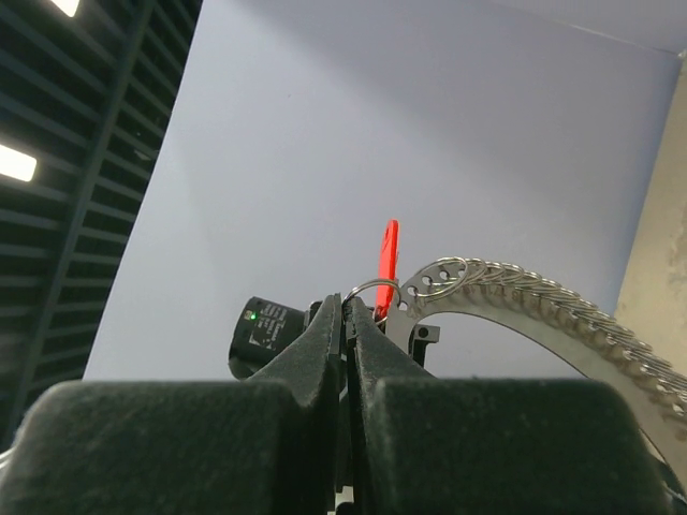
Query: Distance, please: fingertips to the red tag. No need to be exact.
Result: About 5cm
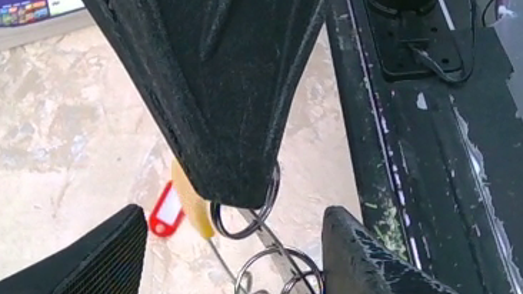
Query: Distance, please: fingertips to the red tag located at (166,216). No need to be exact.
Result: About 28cm
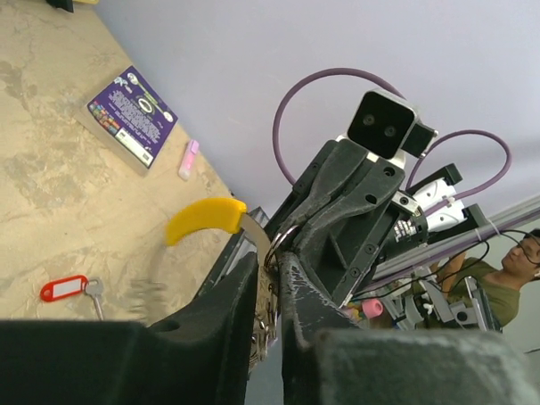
Query: Distance, please: fingertips to the red tag. No need to be exact.
Result: About 33cm
